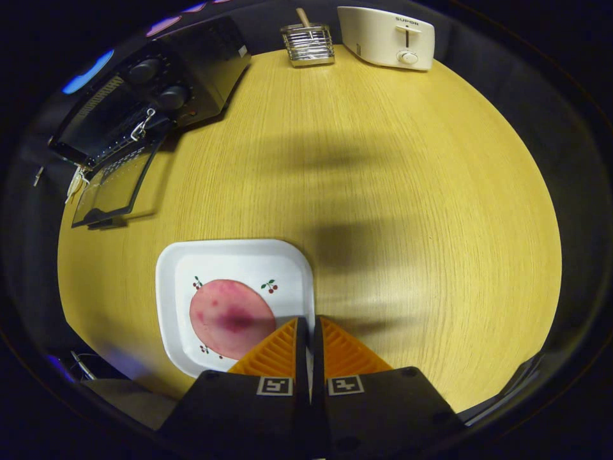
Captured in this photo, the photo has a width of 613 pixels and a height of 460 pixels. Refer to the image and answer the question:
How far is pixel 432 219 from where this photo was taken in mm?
162

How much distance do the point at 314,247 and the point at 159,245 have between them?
0.592 feet

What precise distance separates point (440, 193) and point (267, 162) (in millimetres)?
176

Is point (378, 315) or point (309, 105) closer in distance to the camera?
point (378, 315)

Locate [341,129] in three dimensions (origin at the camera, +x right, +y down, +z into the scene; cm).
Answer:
(3.7, -12.4, 19.4)

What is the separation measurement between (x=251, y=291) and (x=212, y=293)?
0.136ft

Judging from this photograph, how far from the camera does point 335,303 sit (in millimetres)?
156

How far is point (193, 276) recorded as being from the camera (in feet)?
0.581

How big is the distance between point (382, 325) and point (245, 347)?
0.123m

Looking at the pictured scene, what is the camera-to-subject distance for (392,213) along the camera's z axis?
168 millimetres

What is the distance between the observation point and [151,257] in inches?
7.59

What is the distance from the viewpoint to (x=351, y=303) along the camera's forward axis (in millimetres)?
155

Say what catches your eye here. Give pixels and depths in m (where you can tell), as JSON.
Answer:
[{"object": "toaster oven", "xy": [165, 96]}, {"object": "small wire holder", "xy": [308, 43]}, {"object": "table", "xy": [407, 191], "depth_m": 0.170}, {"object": "round pink slice", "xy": [228, 317], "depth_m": 0.160}, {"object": "white square plate", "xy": [235, 255], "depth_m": 0.175}, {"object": "white toaster", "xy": [388, 37]}]

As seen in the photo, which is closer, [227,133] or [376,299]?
[376,299]

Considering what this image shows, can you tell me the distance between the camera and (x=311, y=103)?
0.699ft

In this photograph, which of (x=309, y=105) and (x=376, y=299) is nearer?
(x=376, y=299)

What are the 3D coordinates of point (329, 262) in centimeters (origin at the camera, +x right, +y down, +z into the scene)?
(1.9, 3.1, 16.5)

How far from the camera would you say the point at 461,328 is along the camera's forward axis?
5.28 inches
